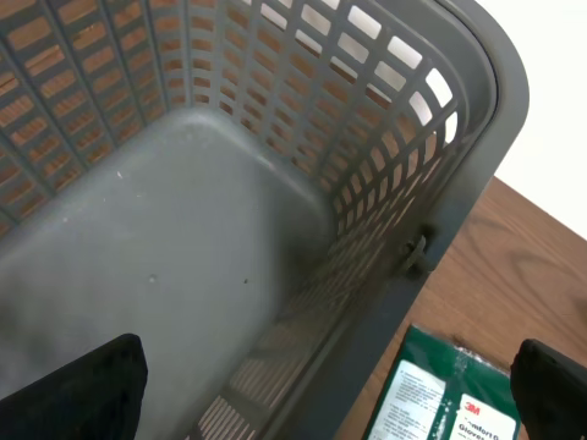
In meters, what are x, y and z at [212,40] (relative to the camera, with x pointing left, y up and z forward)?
(0.075, 0.167, 0.377)

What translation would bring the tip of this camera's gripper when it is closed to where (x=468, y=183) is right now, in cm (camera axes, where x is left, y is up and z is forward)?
(-7.5, 5.1, 8.5)

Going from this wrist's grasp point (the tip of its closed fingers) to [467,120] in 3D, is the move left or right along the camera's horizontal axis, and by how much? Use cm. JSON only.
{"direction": "right", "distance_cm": 9.5}

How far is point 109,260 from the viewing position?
391mm

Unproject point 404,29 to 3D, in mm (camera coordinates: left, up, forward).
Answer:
(-72, 124, 251)

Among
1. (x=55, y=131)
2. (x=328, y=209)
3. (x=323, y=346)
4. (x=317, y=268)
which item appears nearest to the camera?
(x=323, y=346)

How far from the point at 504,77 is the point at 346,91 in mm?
138

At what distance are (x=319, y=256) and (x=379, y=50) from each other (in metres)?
0.217

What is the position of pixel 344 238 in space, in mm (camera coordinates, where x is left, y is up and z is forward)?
(-49, -18, 373)

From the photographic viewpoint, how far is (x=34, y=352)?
1.158 feet

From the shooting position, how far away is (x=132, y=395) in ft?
0.307

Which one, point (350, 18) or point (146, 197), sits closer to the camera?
point (350, 18)

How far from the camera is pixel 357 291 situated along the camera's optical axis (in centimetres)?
17.3

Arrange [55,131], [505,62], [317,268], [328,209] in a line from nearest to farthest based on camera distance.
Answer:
1. [505,62]
2. [55,131]
3. [317,268]
4. [328,209]

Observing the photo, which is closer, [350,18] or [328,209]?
[350,18]

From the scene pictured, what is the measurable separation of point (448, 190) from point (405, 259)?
4.2 centimetres

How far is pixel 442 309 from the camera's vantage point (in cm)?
45.7

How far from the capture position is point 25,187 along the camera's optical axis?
1.152ft

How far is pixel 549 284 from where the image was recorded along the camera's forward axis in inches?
19.53

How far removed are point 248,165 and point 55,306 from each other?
0.747 ft

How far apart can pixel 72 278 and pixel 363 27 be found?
1.082 ft

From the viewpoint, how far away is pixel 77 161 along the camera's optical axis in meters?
0.383

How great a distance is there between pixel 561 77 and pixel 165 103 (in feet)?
1.405

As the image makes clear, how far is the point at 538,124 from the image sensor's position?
1.499 feet

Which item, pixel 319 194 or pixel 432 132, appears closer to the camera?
pixel 432 132

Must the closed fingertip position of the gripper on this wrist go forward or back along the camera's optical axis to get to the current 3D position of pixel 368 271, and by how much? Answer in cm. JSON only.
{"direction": "forward", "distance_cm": 9.3}

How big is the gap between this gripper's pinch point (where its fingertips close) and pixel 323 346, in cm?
6.4
